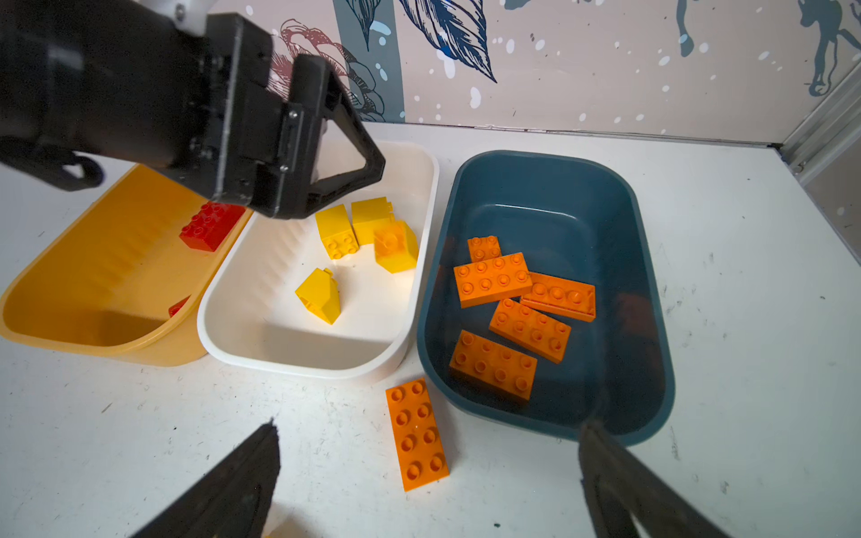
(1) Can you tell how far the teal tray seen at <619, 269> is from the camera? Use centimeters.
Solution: 26.5 cm
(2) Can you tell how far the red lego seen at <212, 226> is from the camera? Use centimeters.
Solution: 33.0 cm
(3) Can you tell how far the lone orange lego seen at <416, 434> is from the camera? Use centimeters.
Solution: 21.6 cm
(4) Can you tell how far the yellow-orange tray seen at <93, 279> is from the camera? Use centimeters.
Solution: 29.0 cm
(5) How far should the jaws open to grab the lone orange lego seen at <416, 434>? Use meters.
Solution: 0.031 m
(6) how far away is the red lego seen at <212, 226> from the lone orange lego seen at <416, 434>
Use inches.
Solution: 11.7 in
